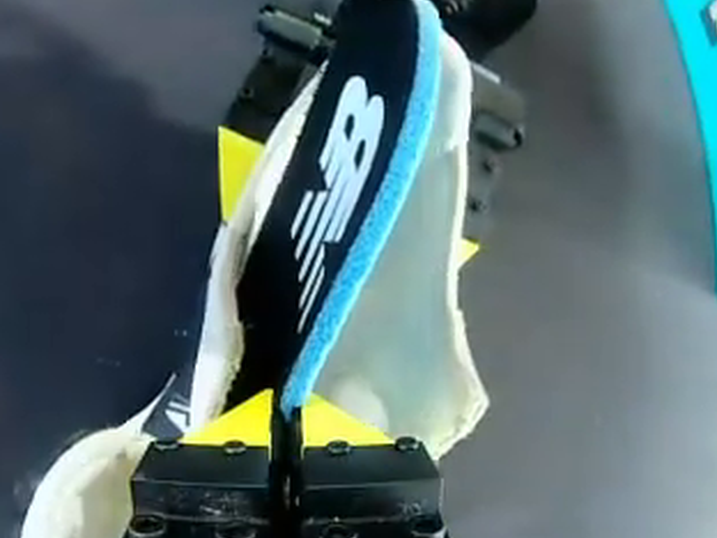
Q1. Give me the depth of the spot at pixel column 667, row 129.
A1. 0.342 metres

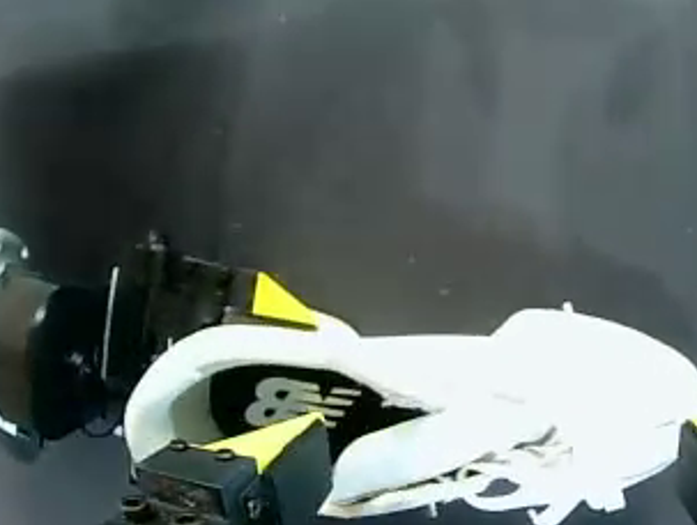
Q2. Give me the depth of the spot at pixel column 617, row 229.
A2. 0.258 metres

